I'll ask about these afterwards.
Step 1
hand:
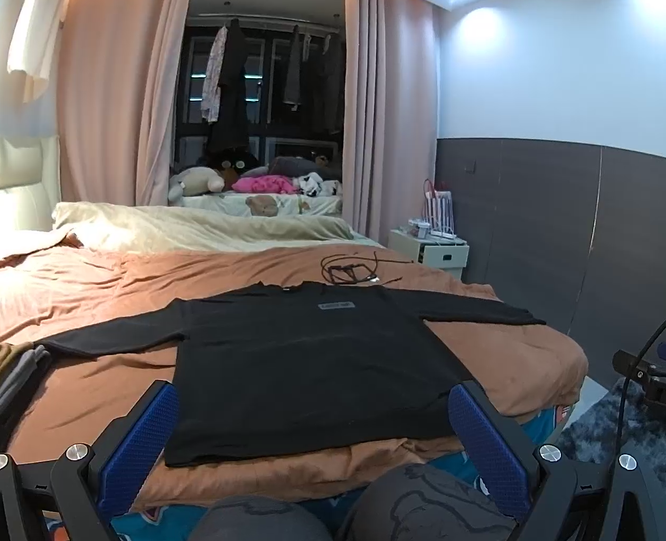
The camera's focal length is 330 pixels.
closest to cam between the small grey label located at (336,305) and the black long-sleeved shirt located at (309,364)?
the black long-sleeved shirt
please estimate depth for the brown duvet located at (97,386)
1.4 feet
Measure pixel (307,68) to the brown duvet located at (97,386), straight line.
8.5 feet
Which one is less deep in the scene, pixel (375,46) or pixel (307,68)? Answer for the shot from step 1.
pixel (375,46)
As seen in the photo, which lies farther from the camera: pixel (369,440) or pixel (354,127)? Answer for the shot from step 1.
pixel (354,127)
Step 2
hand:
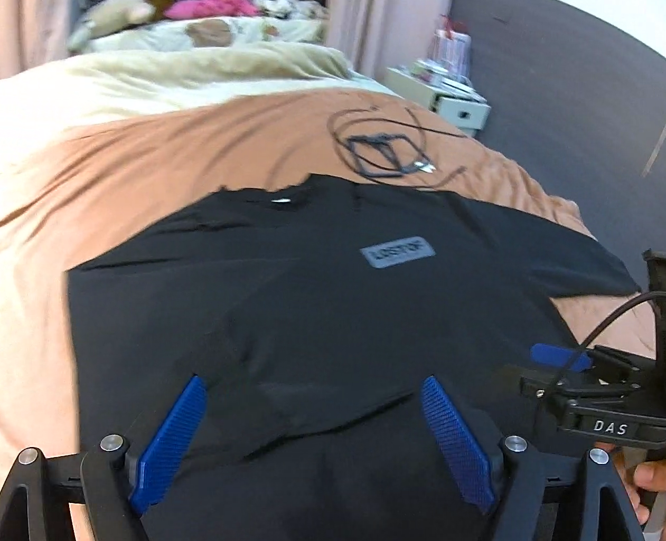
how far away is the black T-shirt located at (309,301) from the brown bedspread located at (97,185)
1.3 feet
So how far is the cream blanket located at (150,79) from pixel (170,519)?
3.1 feet
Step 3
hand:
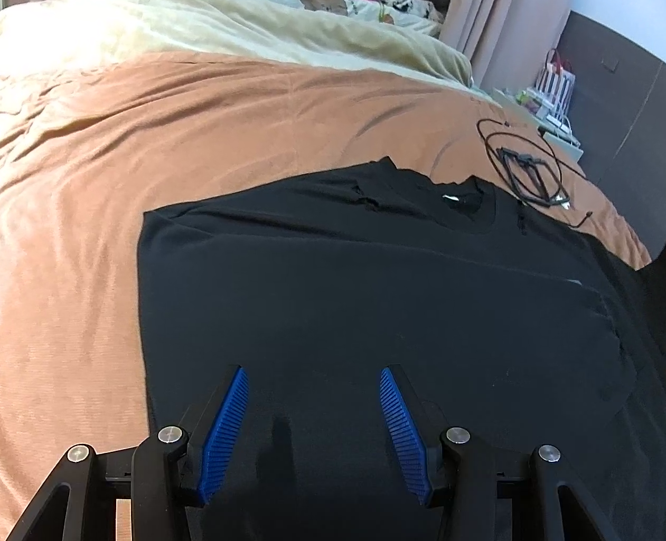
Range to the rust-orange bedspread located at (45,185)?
0.8 feet
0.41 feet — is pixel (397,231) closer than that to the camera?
no
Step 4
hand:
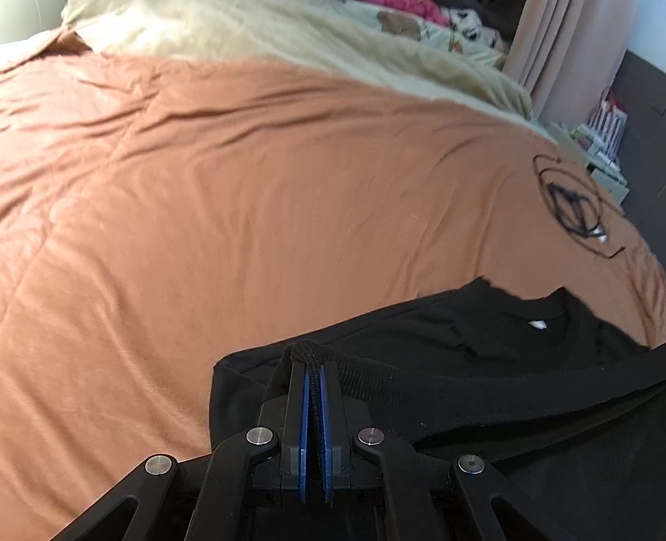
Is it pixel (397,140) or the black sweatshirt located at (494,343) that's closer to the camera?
the black sweatshirt located at (494,343)
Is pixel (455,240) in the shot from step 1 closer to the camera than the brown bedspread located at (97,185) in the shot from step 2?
no
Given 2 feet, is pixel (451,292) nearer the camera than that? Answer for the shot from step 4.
yes
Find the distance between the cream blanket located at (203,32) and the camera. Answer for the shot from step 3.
1.6 feet
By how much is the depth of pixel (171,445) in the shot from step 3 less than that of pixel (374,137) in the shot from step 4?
1.3 feet
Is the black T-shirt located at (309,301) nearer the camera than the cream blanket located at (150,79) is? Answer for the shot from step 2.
yes
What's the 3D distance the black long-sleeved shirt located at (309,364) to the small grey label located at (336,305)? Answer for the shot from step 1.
1.1 feet
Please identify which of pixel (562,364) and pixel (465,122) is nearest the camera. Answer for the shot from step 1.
pixel (562,364)
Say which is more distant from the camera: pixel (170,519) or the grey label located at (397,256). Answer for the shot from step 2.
the grey label located at (397,256)
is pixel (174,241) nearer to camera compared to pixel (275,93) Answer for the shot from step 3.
yes
